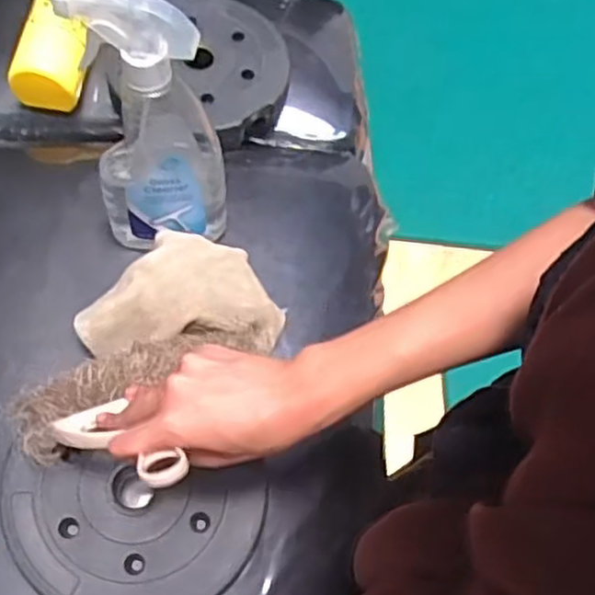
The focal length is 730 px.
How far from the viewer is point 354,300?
2.114 feet

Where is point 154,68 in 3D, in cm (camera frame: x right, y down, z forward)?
(-8.9, -14.0, 46.5)

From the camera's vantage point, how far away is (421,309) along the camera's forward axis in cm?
40.2

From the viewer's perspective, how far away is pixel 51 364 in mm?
571

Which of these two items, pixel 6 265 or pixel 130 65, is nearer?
pixel 130 65

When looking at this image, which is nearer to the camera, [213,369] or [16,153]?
[213,369]

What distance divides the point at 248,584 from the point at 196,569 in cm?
5.0

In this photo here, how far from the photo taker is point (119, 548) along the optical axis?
48.7cm

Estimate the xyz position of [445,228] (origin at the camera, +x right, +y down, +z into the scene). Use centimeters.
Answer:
(29.6, -13.3, 154.4)

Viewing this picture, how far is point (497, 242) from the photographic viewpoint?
5.160 ft

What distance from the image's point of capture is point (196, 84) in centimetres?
68.5

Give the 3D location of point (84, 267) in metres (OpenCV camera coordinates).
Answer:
(-0.179, -0.024, 0.607)

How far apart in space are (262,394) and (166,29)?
0.739 feet

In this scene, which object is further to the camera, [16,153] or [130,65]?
[16,153]

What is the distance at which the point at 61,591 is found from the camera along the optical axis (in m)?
0.47

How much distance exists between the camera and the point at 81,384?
0.50 metres

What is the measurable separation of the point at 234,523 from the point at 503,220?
1.22 meters

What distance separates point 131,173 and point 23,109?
21.1 centimetres

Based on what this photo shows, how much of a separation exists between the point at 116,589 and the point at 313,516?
0.16 m

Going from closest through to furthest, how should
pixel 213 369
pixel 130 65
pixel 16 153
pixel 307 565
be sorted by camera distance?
pixel 213 369 < pixel 130 65 < pixel 307 565 < pixel 16 153

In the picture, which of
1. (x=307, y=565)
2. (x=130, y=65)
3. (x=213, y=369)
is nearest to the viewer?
(x=213, y=369)

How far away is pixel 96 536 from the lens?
489 mm

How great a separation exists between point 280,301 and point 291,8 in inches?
15.77
